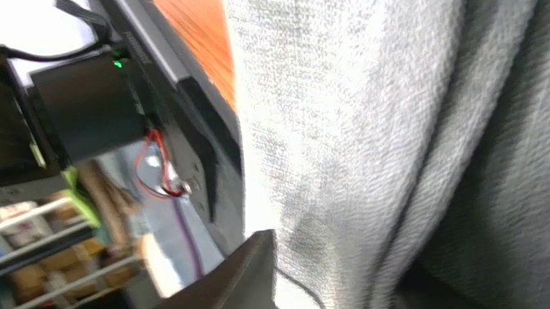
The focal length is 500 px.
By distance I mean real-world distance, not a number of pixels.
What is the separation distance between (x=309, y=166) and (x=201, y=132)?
169 millimetres

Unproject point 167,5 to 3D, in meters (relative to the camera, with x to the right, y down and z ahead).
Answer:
(-0.052, -0.073, 0.260)

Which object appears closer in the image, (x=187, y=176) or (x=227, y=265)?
(x=227, y=265)

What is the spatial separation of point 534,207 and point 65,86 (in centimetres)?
29.0

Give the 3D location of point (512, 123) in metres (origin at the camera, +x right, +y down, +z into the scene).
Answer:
(0.042, -0.006, 0.086)

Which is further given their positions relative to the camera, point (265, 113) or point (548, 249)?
point (265, 113)

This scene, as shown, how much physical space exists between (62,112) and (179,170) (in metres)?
0.08

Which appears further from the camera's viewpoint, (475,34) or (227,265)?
(227,265)

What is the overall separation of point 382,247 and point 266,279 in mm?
35

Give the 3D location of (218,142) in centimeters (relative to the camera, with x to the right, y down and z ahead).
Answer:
(-2.9, -0.6, 27.1)

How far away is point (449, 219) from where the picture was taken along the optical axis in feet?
0.36

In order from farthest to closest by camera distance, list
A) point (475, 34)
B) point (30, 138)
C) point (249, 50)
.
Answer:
point (30, 138) → point (249, 50) → point (475, 34)

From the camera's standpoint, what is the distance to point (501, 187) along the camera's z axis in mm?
94

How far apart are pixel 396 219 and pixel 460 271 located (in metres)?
0.03

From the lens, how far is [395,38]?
0.09 m

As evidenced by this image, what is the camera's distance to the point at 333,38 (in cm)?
10.6

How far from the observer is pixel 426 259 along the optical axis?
0.386 feet

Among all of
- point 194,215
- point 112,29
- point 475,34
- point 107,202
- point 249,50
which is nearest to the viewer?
point 475,34

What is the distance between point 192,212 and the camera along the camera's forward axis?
0.39 metres

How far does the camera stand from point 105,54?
0.34m

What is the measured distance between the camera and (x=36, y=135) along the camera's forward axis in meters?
0.31

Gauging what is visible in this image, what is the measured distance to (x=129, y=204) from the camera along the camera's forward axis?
81.6 cm

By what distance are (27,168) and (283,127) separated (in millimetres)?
219
